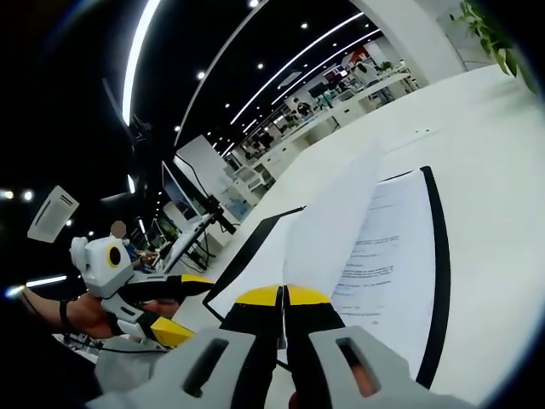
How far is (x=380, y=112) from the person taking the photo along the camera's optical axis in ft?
2.213

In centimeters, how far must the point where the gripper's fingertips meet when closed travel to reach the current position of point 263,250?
28.1

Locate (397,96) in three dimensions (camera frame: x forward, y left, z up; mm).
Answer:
(3103, -2928, 2781)

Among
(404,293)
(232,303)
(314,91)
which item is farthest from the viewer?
(314,91)

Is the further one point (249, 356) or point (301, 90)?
point (301, 90)

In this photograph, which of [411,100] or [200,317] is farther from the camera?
[411,100]

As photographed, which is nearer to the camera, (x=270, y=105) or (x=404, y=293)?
(x=404, y=293)

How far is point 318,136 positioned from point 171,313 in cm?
363.5

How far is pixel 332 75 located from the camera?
373.5 centimetres

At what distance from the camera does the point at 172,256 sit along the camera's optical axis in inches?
21.34

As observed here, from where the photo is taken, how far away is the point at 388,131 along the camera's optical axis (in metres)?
0.439

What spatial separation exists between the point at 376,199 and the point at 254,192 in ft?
11.285

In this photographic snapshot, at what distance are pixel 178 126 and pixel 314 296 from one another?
4.650 metres

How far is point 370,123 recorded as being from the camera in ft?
2.080

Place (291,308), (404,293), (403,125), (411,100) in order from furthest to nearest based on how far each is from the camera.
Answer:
(411,100) → (403,125) → (404,293) → (291,308)

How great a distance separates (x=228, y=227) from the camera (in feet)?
2.528

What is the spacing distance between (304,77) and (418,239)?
662.2cm

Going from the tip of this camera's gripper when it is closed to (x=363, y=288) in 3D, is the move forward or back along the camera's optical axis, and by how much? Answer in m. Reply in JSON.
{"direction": "forward", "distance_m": 0.034}

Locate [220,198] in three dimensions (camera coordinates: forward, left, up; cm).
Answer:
(439.7, 149.6, 27.1)

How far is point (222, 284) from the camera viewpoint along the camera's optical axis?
1.344ft

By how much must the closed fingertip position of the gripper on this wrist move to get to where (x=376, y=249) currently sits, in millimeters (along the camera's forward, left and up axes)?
(62, -111, 14)

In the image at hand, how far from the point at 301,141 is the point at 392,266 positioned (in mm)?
2918

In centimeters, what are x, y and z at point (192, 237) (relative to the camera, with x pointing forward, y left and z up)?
(54.2, 28.5, -9.4)

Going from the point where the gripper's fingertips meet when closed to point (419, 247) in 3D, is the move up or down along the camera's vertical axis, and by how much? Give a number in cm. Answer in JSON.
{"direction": "up", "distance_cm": 2.2}

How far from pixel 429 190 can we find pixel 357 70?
4548mm

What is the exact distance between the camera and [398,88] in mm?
2959

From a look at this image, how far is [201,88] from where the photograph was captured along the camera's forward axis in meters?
2.580
